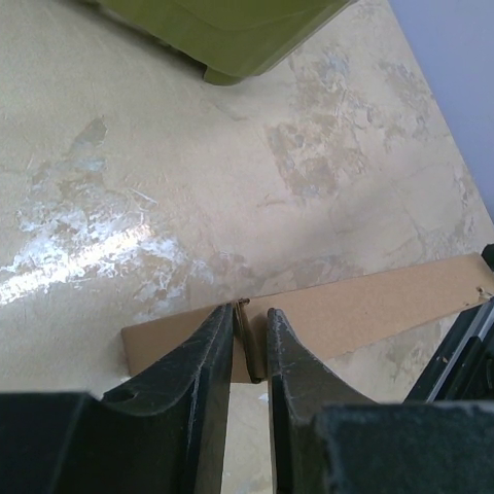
Compared with the jaws, the box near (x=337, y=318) is off to the right.
The estimated depth of the box from the camera is 7 inches.
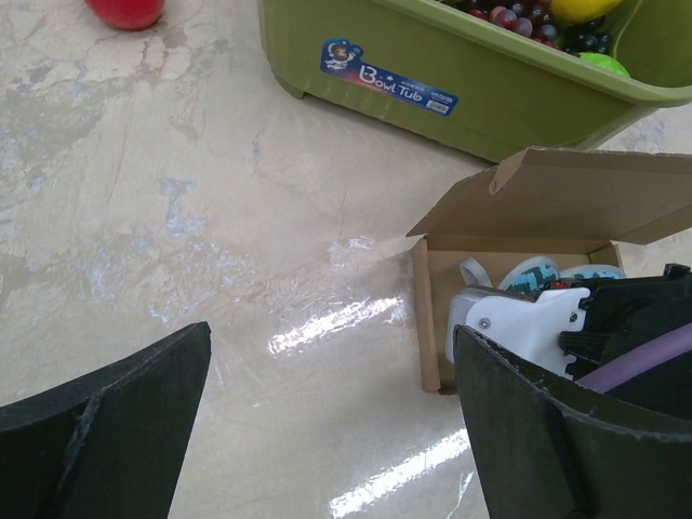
Compared with the jaws, the box near (x=560, y=204) is off to the right.
The estimated depth of the green basket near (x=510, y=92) from the camera is 13 inches.
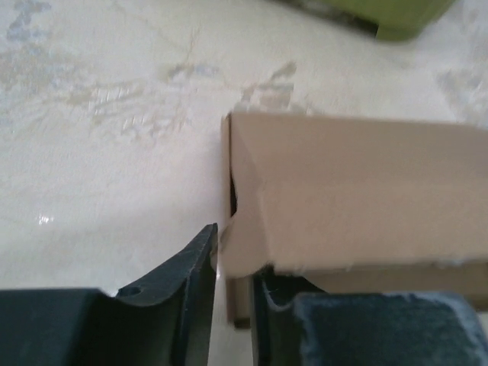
Compared with the jaws, the green basket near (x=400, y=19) is off to the right.
The estimated depth of the green basket from the camera is 11 inches.
